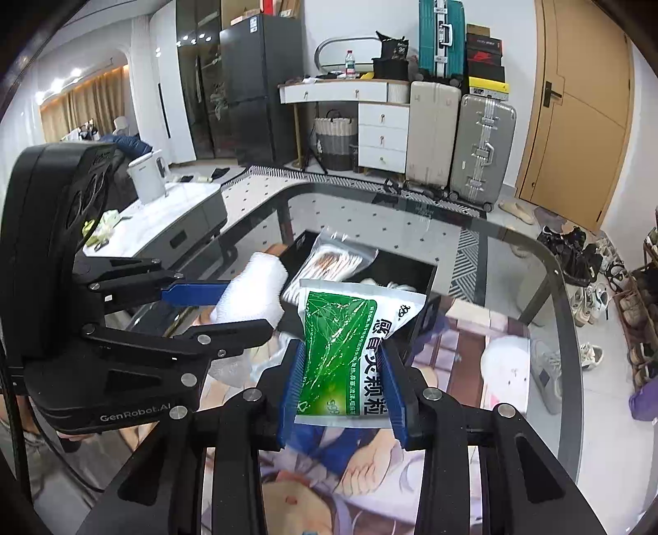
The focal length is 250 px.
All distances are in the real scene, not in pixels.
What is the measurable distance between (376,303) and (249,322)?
72mm

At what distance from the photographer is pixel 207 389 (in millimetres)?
243

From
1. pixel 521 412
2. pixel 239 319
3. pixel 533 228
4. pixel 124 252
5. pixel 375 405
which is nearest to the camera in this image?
pixel 375 405

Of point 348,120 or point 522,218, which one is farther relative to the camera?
point 348,120

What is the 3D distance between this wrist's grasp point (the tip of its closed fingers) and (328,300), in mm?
29

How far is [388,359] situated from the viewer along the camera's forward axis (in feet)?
0.33

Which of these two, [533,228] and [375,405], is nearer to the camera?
[375,405]

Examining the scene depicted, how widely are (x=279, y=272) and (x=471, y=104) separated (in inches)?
60.39

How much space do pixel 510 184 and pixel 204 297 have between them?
222.3 cm

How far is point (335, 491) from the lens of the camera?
0.17 meters

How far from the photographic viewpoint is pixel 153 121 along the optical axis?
1.94m

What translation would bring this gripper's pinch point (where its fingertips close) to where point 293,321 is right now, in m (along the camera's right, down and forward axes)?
(-0.052, 0.002, 0.134)

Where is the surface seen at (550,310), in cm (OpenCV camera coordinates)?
(36.9, 4.5, 32.9)

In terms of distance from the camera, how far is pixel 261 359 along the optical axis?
0.27 meters

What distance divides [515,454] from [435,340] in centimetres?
25.5

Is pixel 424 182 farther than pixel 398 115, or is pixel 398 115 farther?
pixel 424 182

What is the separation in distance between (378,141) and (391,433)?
1702 mm

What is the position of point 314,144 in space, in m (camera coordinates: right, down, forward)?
(-0.233, -1.236, 1.964)

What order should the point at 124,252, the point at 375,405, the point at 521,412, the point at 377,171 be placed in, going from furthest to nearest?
the point at 377,171 > the point at 124,252 > the point at 521,412 > the point at 375,405

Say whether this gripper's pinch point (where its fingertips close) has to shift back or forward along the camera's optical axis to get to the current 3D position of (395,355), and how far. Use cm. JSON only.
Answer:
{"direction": "back", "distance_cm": 2.6}

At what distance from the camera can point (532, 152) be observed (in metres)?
1.31

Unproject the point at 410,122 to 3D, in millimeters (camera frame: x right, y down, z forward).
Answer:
(433, -1006, 1290)

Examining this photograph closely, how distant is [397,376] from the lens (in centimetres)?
8.8

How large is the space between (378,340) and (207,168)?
282.1 cm

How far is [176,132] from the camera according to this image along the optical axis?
215.4cm

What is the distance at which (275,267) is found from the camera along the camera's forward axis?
0.550 feet

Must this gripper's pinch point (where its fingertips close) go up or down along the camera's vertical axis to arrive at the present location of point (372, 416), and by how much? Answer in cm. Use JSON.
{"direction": "down", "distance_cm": 2.3}
